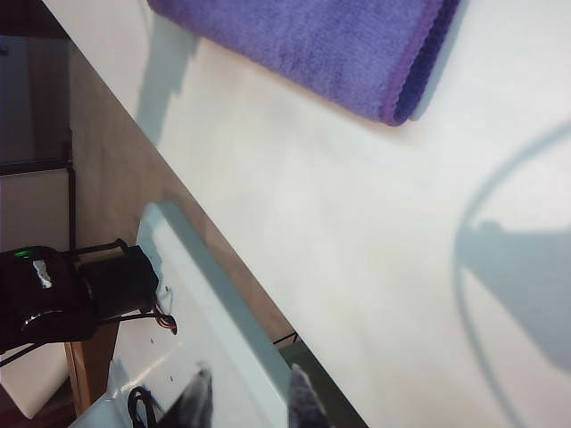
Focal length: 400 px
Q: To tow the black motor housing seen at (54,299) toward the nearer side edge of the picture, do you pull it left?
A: yes
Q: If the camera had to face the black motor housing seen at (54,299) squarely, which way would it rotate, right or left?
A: left
